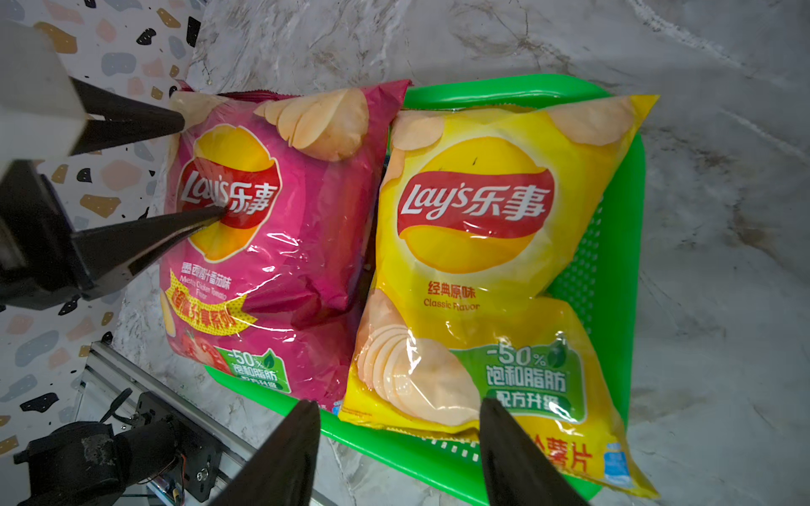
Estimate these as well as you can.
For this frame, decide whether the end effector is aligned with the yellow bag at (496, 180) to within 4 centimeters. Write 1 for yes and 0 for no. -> 0
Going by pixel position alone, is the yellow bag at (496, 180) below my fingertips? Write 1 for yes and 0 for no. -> 0
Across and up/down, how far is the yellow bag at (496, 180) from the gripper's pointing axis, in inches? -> 1.9 inches to the right, 2.1 inches up
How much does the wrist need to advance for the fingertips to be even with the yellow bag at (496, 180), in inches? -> 3.3 inches
